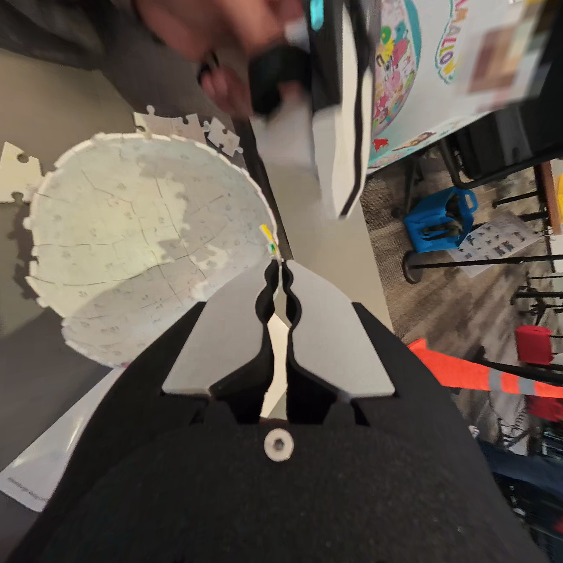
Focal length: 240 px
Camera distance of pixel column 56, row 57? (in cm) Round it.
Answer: 17 cm.
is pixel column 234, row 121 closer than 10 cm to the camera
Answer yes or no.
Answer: No.
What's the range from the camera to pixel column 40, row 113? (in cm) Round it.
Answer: 16 cm.
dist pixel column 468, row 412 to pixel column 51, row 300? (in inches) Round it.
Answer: 116 in.
